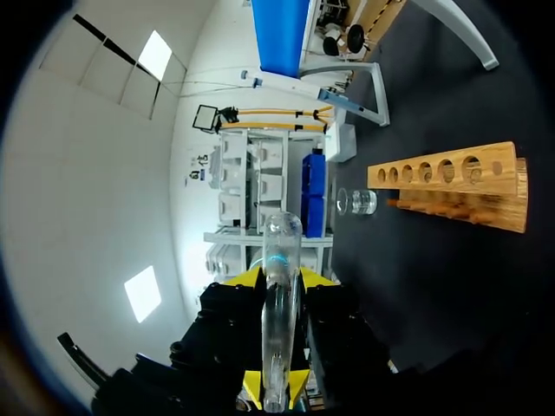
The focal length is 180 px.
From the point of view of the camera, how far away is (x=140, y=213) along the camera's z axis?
1754 millimetres

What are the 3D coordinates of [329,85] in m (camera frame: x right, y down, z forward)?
(0.706, -1.718, 2.231)

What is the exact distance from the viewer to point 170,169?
7.721 ft

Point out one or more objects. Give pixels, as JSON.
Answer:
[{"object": "test tube", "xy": [283, 247]}, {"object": "wooden rack", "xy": [450, 185]}, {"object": "beaker", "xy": [355, 201]}]

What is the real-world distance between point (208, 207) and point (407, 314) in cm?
250.0

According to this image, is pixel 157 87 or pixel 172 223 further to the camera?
pixel 172 223

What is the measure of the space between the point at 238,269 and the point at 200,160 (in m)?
1.537

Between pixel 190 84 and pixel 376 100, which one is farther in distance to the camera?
pixel 190 84

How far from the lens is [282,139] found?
214.5 cm

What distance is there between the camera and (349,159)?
1.854 ft

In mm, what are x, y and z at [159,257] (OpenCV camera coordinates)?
(-1731, 797, 2114)

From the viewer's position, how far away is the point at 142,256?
68.50 inches

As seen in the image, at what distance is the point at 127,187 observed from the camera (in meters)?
1.485

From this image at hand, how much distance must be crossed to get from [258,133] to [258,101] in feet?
1.933

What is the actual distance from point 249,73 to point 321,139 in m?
1.769

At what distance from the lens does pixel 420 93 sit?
19.5 cm

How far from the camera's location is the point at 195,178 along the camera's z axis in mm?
2362

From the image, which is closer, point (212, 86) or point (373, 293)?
point (373, 293)
